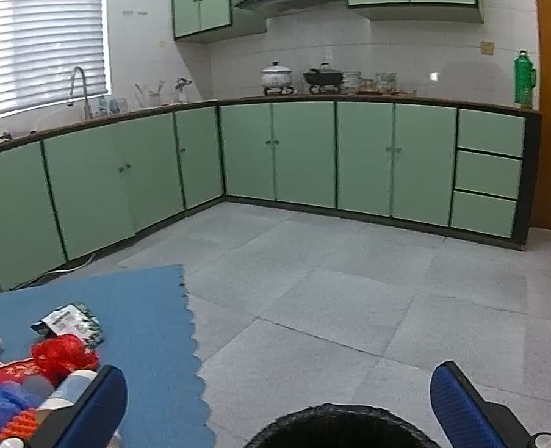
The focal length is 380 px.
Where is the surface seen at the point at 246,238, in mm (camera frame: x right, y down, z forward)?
(-167, 83, 2195)

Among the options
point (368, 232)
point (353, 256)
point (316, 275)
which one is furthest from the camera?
point (368, 232)

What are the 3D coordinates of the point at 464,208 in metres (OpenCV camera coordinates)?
(1.073, -0.107, 1.949)

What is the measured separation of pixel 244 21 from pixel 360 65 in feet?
3.14

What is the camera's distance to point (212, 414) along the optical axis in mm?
945

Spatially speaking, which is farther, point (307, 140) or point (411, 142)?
point (307, 140)

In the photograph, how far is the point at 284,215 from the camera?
256.6 cm

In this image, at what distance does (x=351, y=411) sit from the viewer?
0.58 meters

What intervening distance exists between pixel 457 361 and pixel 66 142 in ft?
6.77

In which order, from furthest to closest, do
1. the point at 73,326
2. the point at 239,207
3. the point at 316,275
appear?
the point at 239,207, the point at 316,275, the point at 73,326

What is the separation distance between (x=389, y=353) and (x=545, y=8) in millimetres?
2413

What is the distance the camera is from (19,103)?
1907 millimetres

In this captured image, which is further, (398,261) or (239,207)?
(239,207)

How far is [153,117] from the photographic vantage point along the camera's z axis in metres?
2.24

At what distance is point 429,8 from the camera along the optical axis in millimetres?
1862

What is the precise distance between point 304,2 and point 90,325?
8.710 feet

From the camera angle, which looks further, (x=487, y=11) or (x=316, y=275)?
(x=487, y=11)

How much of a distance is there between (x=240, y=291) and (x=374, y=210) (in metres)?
1.09

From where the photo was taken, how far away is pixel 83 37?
2.19 meters

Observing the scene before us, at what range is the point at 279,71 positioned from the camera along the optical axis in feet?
8.57

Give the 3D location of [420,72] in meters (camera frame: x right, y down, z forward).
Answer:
(1.005, -1.078, 2.348)

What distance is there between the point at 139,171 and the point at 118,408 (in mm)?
2297

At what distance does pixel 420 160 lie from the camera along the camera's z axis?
79.42 inches
